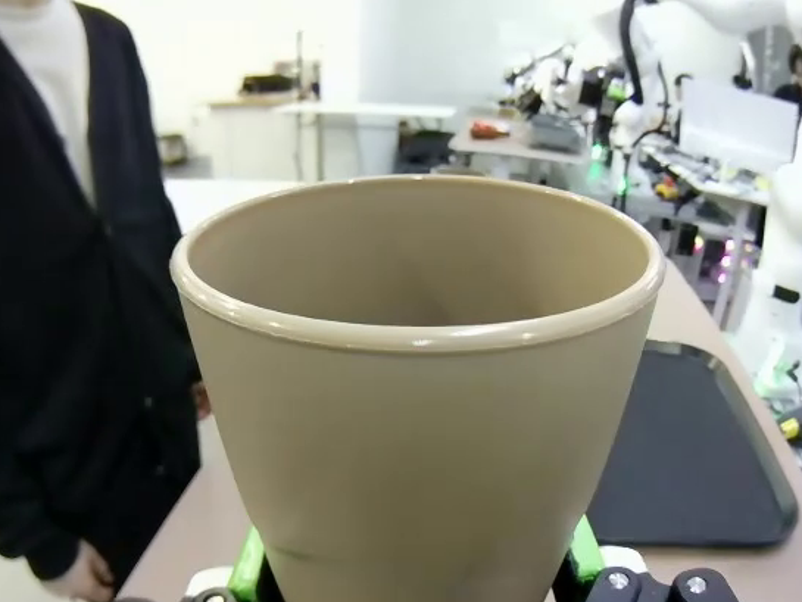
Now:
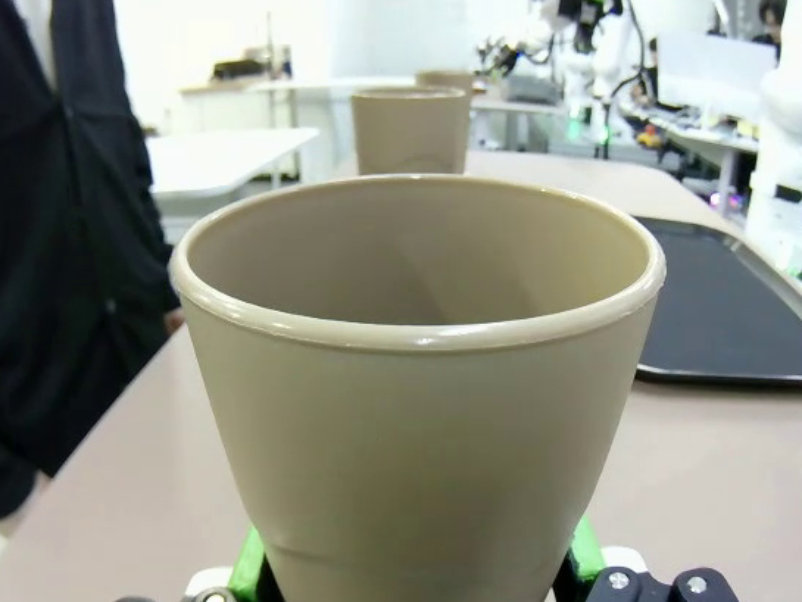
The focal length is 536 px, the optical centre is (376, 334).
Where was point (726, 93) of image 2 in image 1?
[745, 149]
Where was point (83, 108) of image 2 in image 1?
[121, 219]
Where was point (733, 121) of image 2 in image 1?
[751, 175]
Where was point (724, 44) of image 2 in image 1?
[748, 99]
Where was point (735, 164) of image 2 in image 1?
[750, 215]
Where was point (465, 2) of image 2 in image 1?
[495, 29]
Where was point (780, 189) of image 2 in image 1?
[778, 289]
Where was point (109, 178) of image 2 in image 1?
[146, 285]
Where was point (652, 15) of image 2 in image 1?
[678, 55]
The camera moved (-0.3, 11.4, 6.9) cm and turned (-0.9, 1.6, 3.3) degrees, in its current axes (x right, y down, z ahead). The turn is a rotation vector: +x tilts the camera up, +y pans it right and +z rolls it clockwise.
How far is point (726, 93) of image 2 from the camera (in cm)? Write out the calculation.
Match in image 1: (745, 149)
Lens distortion: too large to triangulate
Depth by eye ≈ 178.0 cm
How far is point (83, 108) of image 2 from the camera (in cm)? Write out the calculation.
Match in image 1: (121, 219)
Lens distortion: too large to triangulate
Depth by eye ≈ 45.0 cm
